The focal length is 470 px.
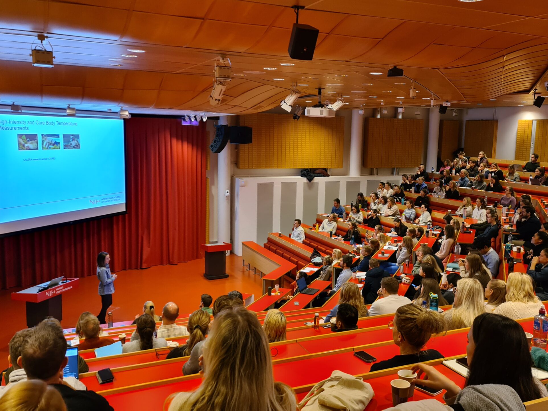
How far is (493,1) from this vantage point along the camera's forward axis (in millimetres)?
3136

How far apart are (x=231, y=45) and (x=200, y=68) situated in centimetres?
180

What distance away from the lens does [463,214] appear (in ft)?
34.2

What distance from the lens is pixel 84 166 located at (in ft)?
35.4

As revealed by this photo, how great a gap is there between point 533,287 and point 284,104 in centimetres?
462

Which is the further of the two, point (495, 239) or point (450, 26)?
point (495, 239)

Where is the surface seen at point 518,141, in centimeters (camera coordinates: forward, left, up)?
(1603, -857, 226)

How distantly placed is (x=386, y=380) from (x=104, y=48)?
414cm

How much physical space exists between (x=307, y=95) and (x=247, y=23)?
20.1ft

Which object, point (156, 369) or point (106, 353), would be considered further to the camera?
point (106, 353)

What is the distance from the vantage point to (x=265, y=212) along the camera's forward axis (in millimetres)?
14515

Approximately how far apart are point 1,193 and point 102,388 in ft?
24.2

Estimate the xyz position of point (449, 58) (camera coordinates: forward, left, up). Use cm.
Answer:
(534, -203, 171)

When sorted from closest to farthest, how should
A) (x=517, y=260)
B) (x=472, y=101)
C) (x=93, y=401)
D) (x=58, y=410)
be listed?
(x=58, y=410)
(x=93, y=401)
(x=517, y=260)
(x=472, y=101)

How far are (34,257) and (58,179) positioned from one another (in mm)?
1941

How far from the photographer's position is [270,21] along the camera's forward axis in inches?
155

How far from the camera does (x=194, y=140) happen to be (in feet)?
43.9

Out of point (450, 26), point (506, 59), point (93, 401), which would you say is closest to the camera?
point (93, 401)

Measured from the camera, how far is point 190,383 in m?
2.80

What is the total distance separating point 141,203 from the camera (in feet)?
41.6

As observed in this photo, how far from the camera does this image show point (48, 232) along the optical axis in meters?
11.1

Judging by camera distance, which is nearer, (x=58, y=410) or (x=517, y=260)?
(x=58, y=410)

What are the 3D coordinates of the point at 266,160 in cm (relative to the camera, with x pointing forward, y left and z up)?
(1444, 21, 137)
